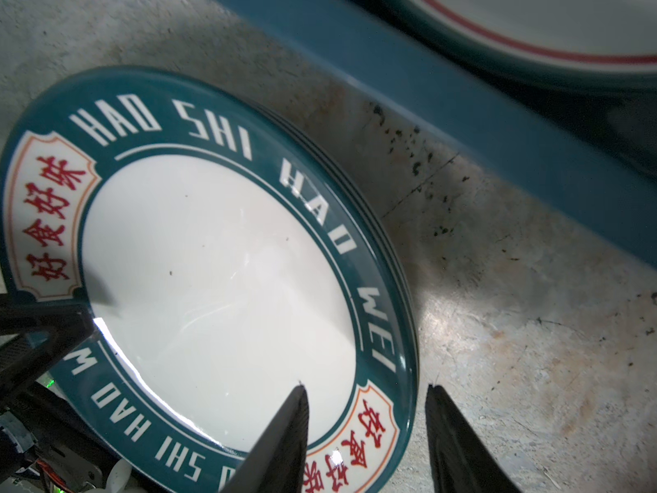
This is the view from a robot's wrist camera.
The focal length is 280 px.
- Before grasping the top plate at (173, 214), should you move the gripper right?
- No.
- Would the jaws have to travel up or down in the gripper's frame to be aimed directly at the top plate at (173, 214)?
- The gripper should go up.
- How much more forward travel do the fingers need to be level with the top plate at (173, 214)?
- 5.1 cm from the fingertips.
